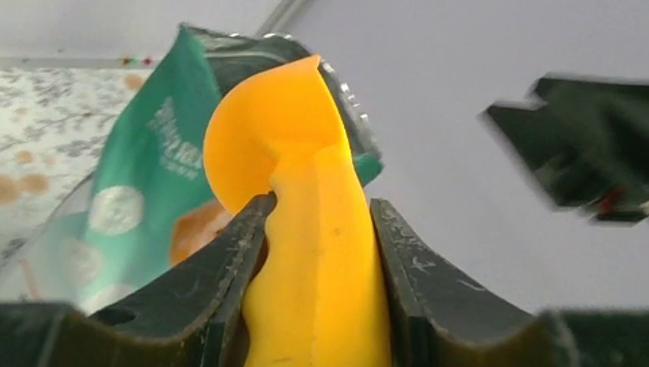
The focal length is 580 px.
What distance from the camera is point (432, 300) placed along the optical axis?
0.083 m

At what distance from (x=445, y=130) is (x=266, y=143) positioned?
0.749 m

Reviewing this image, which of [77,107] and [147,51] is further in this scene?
[147,51]

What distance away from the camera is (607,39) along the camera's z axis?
0.736 meters

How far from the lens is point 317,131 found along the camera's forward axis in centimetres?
17.6

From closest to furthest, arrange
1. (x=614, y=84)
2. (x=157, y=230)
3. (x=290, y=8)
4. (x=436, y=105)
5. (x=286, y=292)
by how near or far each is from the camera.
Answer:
(x=286, y=292) < (x=614, y=84) < (x=157, y=230) < (x=436, y=105) < (x=290, y=8)

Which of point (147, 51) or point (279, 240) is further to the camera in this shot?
point (147, 51)

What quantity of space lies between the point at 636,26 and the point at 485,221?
0.342 meters

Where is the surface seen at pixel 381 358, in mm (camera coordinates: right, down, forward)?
(8, 24, 83)

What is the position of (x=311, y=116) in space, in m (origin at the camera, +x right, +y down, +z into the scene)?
(-0.004, -0.021, 0.179)

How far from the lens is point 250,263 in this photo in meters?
0.101

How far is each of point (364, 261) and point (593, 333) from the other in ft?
0.233

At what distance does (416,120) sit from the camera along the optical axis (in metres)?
0.921

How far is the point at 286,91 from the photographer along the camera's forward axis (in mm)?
187

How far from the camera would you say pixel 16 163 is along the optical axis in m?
0.675

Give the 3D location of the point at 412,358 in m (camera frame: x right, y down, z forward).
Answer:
(0.011, 0.021, 0.071)

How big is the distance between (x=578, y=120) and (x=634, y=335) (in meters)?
0.288

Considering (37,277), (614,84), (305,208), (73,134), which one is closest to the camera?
(305,208)

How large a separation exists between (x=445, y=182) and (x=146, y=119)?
58.9 cm

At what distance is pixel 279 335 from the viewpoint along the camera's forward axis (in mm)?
84

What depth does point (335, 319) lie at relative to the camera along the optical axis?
8.7cm

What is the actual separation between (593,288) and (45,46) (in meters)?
0.825
